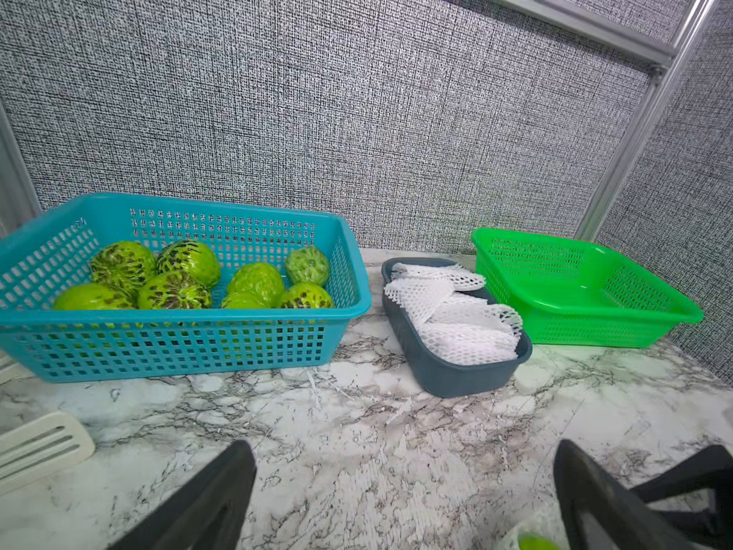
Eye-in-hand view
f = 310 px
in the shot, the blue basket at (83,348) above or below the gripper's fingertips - above
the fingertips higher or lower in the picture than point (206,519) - higher
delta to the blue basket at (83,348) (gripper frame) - left by 278mm, down by 85mm, forward by 155mm
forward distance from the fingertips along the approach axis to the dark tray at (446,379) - 204mm
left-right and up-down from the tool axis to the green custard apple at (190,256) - left by 267mm, down by 66mm
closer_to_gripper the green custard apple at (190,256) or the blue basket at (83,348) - the blue basket
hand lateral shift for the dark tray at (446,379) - right by 57mm
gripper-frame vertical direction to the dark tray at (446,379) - down
